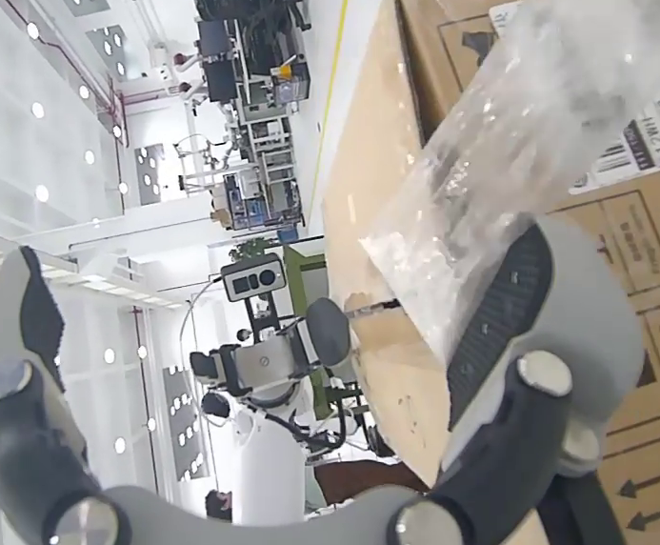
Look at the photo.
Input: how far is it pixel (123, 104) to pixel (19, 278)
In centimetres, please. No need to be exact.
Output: around 785 cm
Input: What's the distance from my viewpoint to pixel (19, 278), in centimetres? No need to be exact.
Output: around 10 cm
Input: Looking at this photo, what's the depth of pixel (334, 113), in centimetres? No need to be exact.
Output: around 367 cm
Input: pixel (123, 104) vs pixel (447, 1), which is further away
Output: pixel (123, 104)
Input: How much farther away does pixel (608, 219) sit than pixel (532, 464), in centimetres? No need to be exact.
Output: around 9 cm
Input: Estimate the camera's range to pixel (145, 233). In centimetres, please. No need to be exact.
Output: around 647 cm
